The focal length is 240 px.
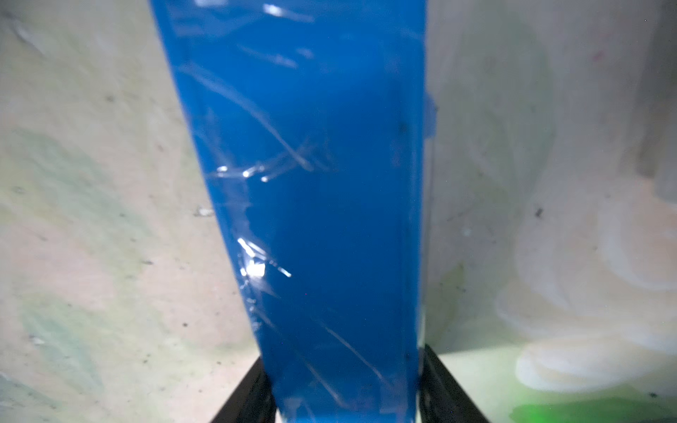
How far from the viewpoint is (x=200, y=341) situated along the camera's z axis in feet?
0.336

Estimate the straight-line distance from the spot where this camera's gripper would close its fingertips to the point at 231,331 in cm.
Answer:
4.7

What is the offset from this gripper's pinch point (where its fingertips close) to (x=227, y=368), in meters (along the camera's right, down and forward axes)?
(-0.053, 0.012, 0.014)

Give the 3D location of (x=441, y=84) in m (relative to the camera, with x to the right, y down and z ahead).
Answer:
(0.025, -0.033, 0.061)

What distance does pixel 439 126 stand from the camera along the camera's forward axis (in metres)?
0.064

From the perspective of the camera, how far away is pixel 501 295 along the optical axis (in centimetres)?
8.5

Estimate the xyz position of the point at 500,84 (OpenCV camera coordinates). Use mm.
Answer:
(39, -32, 60)

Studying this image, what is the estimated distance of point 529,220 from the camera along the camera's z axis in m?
0.074

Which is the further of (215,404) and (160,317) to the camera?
(215,404)

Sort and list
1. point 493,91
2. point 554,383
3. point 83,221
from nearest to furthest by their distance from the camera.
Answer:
point 493,91
point 83,221
point 554,383

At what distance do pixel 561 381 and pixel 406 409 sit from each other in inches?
3.00

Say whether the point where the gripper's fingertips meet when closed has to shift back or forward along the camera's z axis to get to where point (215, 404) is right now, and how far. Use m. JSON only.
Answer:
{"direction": "forward", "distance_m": 0.026}

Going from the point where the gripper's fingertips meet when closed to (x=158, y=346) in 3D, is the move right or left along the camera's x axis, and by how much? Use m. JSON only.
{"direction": "left", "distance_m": 0.081}

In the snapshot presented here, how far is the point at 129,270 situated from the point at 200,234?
1.37 inches

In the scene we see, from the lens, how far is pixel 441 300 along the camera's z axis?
8.7 centimetres

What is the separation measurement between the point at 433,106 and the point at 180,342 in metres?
0.129

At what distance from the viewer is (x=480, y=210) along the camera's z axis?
73mm

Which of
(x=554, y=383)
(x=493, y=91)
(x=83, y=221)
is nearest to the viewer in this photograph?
(x=493, y=91)

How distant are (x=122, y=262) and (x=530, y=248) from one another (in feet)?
0.469

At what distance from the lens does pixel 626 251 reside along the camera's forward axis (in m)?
0.077

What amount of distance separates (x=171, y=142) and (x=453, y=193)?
0.084m

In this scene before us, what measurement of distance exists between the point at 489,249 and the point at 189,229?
101 mm

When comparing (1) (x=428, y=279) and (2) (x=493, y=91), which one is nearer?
(2) (x=493, y=91)

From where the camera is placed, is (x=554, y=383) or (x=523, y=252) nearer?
(x=523, y=252)

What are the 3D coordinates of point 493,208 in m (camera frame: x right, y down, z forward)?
(0.046, -0.004, 0.073)

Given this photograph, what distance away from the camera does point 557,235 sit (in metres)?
0.076

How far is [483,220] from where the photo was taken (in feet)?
0.245
